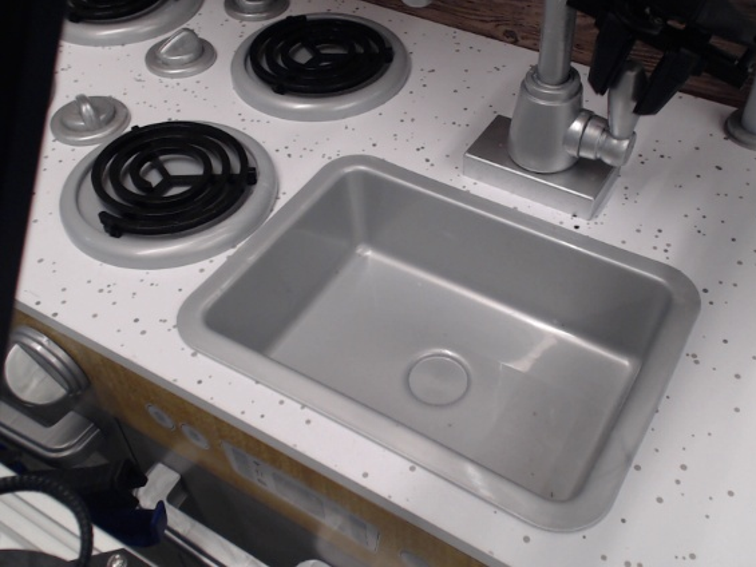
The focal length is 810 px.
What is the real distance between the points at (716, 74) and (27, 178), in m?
0.358
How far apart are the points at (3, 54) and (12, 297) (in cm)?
5.0
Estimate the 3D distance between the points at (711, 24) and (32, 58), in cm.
34.3
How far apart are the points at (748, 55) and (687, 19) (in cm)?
3.7
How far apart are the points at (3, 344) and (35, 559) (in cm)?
13.2
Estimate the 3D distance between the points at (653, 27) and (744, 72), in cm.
5.1
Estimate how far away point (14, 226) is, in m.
0.149
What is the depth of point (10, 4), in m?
0.128
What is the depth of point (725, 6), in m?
0.411
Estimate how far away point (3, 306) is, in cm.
15.6
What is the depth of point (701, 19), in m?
0.401
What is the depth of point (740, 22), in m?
0.405
